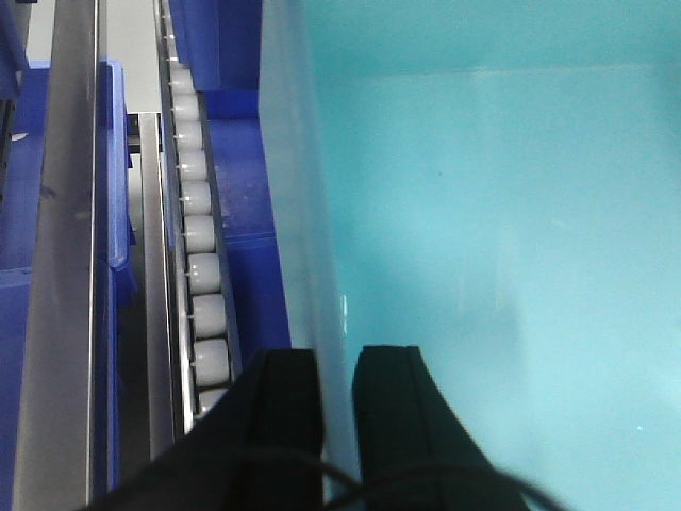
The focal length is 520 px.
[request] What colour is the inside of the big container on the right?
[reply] It is a pale turquoise blue.
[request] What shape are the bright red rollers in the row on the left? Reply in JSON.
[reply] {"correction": "The rollers are not bright red; they are whitish.", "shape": "short, rounded cylinders"}
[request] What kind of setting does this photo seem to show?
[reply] It looks like an industrial storage or handling area, with metal rails and a row of rollers beside plastic containers.
[request] What is the distance between the roller track at (203, 276) and the pale blue bin at (500, 267), measured point to point?
[reply] About 24.7 centimeters.
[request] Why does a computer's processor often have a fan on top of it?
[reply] The fan carries away heat so that the processor doesn't get too hot while it works.
